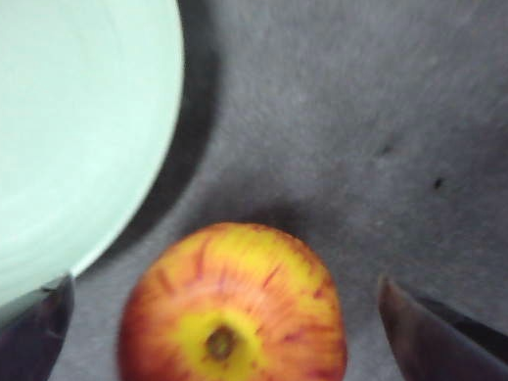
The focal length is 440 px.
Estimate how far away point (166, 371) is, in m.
0.12
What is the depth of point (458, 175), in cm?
18.1
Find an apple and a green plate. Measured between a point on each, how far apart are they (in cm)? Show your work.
Apple: pixel (236, 325), depth ≈ 12.0 cm
Green plate: pixel (26, 134), depth ≈ 18.7 cm
Gap in the image plane ≈ 10.7 cm
Depth gap = 18.7 − 12.0 = 6.7 cm
Distance = √(gap in the image plane² + depth gap²) = √(10.7² + 6.7²) = 12.6 cm
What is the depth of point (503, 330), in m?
0.18
